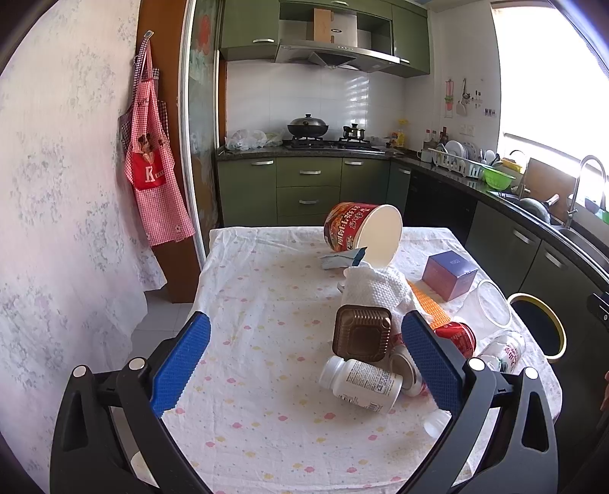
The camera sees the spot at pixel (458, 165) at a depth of 47 in.
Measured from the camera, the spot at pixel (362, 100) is 71 in away.
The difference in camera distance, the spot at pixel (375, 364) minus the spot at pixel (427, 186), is -39 in.
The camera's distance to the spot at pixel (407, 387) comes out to 8 in.
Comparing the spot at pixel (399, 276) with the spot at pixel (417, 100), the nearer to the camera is the spot at pixel (399, 276).
